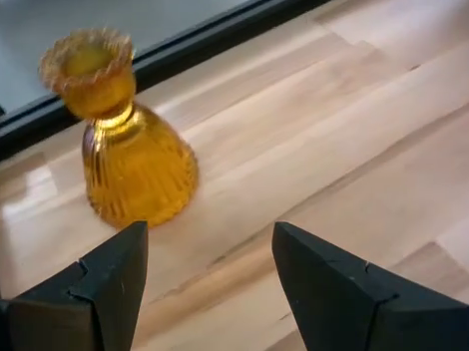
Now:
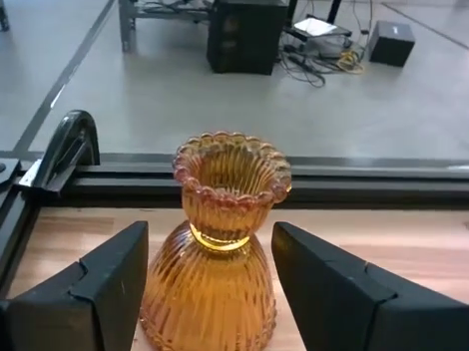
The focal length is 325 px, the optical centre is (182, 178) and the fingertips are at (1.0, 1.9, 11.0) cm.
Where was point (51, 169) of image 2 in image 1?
out of view
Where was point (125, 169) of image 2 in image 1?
[27, 106]
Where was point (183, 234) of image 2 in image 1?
[90, 135]
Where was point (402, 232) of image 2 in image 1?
[269, 49]
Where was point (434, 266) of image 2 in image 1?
[294, 64]
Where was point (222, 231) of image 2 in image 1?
[109, 110]
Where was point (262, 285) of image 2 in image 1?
[170, 141]
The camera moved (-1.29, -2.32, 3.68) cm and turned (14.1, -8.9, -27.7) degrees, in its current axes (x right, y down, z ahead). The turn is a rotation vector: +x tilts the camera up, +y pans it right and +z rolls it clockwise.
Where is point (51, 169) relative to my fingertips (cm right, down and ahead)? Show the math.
Same point in image 1: out of view, so can't triangulate
Estimated depth ≈ 18.6 cm
Right of the camera = (x − centre x) × depth ÷ focal length = (51 − 182) × 18.6 ÷ 325 = -7.5 cm
Down from the camera = (y − centre y) × depth ÷ focal length = (169 − 178) × 18.6 ÷ 325 = -0.5 cm
From the fingertips = (right, down, depth) − fingertips = (-7.5, -0.5, 18.6) − (1.0, 1.9, 11.0) = (-8.5, -2.4, 7.6) cm
Between the fingers? no
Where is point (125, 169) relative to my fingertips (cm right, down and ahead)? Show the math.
Same point in image 1: (27, 106)
Lens distortion: small
With the camera's turn undone = (27, 106) rotated by (-14.1, 8.9, 27.7) degrees = (116, 140)
Disparity in y = 140 − 169 = -29 px
Pixels from centre = 140 − 178 = -38 px
Depth = (focal length × move down − pixels from centre × move ahead) ÷ disparity = (325 × (-2.32) − (-38) × 3.68) ÷ (-29) = (-754 − (-139.84)) ÷ (-29) = -614.16 ÷ (-29) = 21.2 cm
Right of the camera = (x − centre x) × depth ÷ focal length = (125 − 182) × 21.2 ÷ 325 = -3.7 cm
Down from the camera = (y − centre y) × depth ÷ focal length = (169 − 178) × 21.2 ÷ 325 = -0.6 cm
From the fingertips = (right, down, depth) − fingertips = (-3.7, -0.6, 21.2) − (1.0, 1.9, 11.0) = (-4.7, -2.5, 10.2) cm
Between the fingers? no
